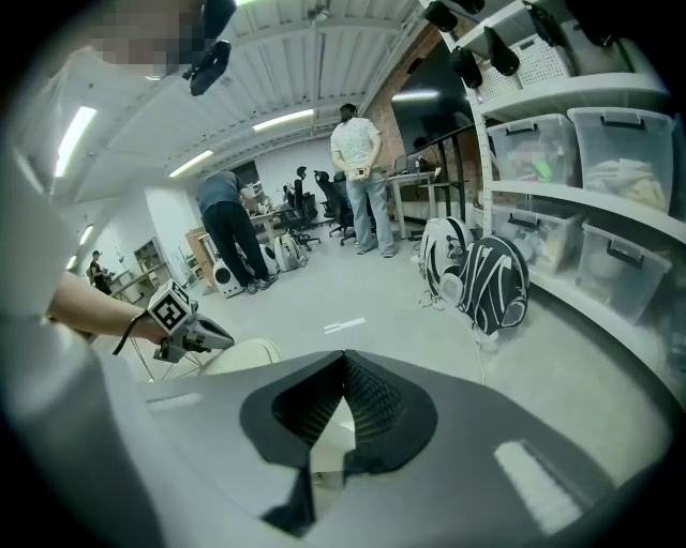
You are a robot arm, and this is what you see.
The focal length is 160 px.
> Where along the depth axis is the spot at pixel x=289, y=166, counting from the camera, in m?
3.883 meters.
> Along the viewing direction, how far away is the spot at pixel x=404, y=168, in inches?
69.8 inches.
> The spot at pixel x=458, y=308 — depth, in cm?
75.7 centimeters.
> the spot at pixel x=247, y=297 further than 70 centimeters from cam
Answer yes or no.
Yes.
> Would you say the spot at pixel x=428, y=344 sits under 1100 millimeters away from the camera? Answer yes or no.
Yes.
